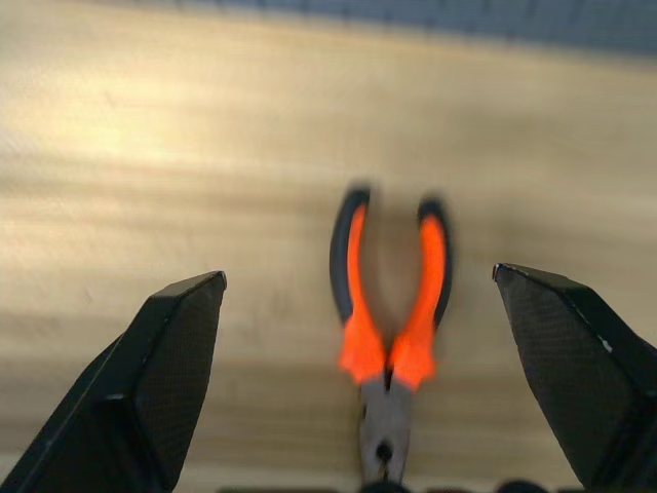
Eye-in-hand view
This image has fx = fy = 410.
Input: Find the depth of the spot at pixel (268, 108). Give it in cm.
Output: 22.1
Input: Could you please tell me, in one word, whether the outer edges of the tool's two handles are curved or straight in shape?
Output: Curved
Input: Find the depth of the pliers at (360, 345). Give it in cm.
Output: 18.2
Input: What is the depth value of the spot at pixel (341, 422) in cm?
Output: 18.4
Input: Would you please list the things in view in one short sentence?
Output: In view are a pair of pliers, a wooden surface, two black gripper fingers and a blue-grey strip along the top edge.
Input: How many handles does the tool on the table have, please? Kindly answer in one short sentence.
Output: The tool has two handles.
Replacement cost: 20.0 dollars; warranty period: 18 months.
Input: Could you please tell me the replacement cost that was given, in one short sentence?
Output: The replacement cost is 20.0 dollars.
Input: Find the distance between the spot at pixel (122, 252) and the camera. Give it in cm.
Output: 19.3
